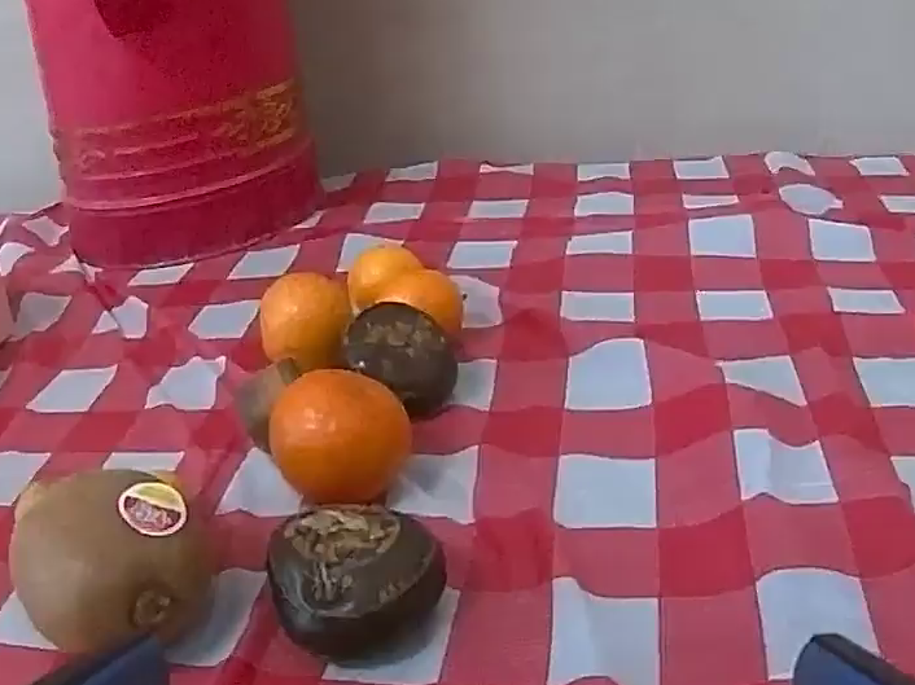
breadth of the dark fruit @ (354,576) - 0.04 m.
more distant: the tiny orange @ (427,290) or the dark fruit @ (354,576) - The tiny orange.
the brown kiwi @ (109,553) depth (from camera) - 0.22 m.
